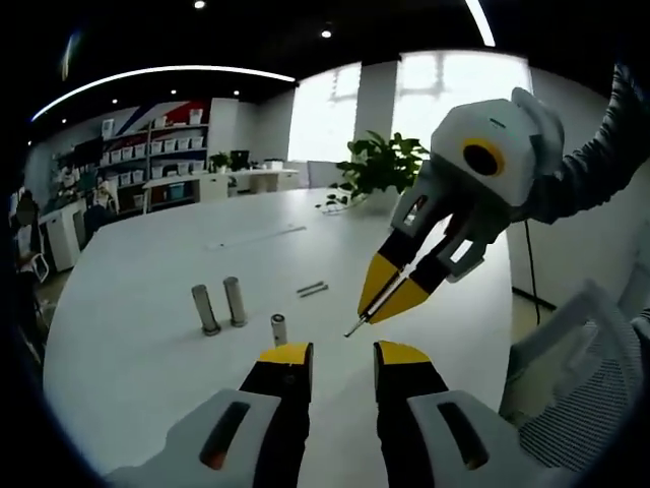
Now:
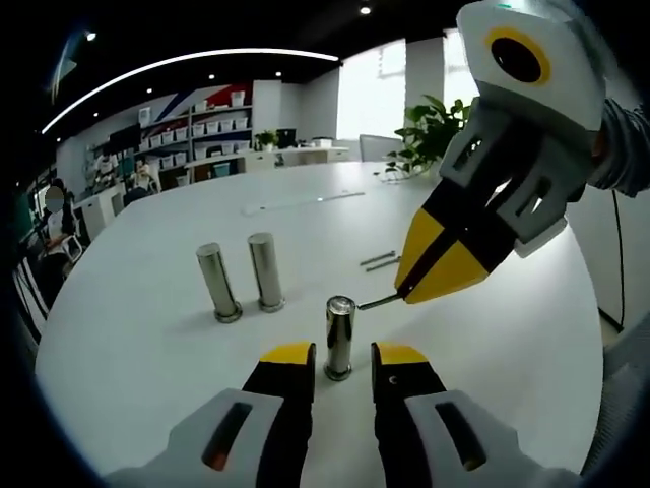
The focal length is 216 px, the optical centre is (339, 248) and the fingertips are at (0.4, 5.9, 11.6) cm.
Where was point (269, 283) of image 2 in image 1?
[237, 308]
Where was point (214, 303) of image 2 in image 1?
[202, 322]
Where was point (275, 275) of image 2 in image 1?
[241, 302]
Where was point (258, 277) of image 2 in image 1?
[230, 304]
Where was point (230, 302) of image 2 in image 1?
[212, 321]
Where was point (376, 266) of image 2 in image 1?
[308, 293]
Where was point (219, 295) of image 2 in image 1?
[206, 317]
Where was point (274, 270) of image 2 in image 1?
[240, 300]
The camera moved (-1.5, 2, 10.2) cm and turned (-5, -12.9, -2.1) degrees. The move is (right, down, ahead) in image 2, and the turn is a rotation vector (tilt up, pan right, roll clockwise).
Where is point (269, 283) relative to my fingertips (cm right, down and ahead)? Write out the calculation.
Match in image 1: (237, 308)
Lens distortion: too large to triangulate
Estimated depth ≈ 16.3 cm
Right of the camera ≈ -5.5 cm
Down from the camera ≈ 2.7 cm
Offset = (right, down, depth) - fingertips = (-5.5, 2.7, 16.3) - (0.4, 5.9, 11.6) = (-5.9, -3.2, 4.7) cm
Would closing now pinch that exact spot? no
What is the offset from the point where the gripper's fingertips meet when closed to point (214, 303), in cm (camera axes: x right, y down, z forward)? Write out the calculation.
Match in image 1: (202, 322)
Lens distortion: too large to triangulate
Estimated depth ≈ 15.0 cm
Right of the camera ≈ -10.1 cm
Down from the camera ≈ 4.4 cm
Offset = (right, down, depth) - fingertips = (-10.1, 4.4, 15.0) - (0.4, 5.9, 11.6) = (-10.5, -1.5, 3.4) cm
Would closing now pinch that exact spot? no
